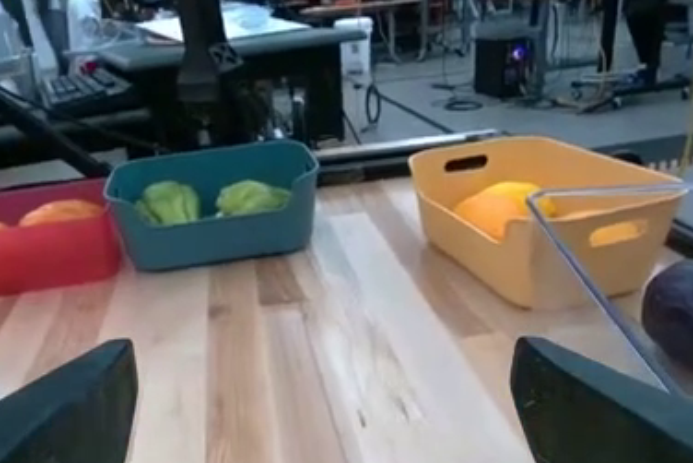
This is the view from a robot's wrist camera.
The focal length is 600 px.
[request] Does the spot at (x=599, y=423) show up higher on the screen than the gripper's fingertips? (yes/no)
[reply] No.
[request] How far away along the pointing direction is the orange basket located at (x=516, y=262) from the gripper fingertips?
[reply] Close to 31.2 cm.
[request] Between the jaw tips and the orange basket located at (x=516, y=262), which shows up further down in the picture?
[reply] In the picture, the jaw tips appear further down.
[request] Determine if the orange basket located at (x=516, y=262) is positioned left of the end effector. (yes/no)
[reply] No.
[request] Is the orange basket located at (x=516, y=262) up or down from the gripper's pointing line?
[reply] You'd move down.
